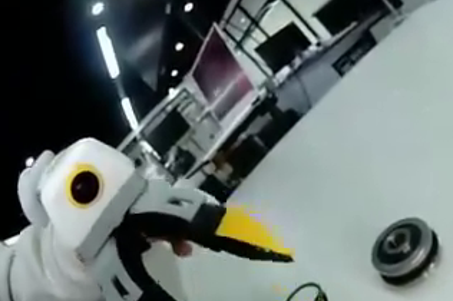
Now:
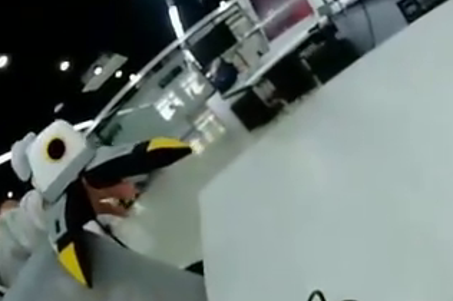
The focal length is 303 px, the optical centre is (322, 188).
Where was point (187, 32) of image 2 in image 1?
[141, 123]
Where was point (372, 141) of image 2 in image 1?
[311, 179]
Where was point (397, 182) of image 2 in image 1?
[331, 200]
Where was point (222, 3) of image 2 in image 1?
[171, 91]
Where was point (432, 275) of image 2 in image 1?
[359, 247]
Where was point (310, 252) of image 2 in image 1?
[273, 266]
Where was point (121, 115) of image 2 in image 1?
hidden
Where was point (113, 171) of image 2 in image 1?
moved
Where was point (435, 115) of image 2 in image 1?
[356, 146]
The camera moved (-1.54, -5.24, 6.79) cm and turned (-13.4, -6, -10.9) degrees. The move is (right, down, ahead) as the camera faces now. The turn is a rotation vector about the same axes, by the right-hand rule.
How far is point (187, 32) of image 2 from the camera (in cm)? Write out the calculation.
Same point in image 1: (141, 123)
Lens distortion: too large to triangulate
Depth by eye ≈ 424.0 cm
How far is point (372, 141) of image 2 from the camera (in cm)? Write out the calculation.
Same point in image 1: (311, 179)
Lens distortion: small
Without the rotation = (311, 179) rotated by (13.4, 6, 10.9) degrees = (352, 108)
Shift in y = 108 - 141 = -33 px
Pixels from centre = 108 - 188 = -80 px
Depth = (focal length · move down - pixels from centre · move ahead) / shift = (303 · (-5.24) - (-80) · 6.79) / (-33) = (-1587.72 - (-543.2)) / (-33) = -1044.52 / (-33) = 31.7 cm
